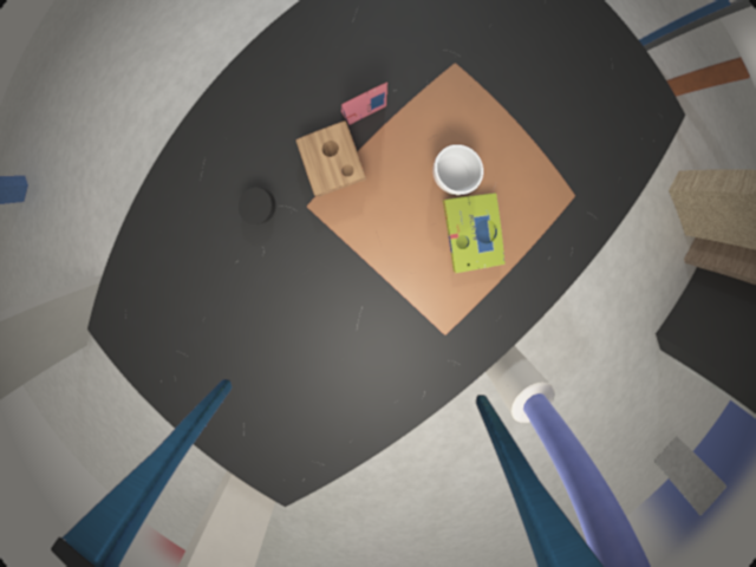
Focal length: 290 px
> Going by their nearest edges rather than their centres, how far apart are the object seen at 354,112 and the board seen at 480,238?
15 cm.
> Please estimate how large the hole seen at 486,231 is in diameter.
3 cm.
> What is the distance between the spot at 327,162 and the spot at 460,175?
17 cm.
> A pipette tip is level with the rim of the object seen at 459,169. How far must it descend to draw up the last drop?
4 cm.
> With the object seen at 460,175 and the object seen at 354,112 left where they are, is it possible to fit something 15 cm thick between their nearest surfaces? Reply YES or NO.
NO.
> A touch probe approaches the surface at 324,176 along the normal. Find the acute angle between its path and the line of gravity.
0 deg.
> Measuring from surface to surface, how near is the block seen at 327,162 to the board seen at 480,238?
11 cm.
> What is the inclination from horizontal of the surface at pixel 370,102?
90 deg.
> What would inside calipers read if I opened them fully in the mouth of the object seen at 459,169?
6 cm.
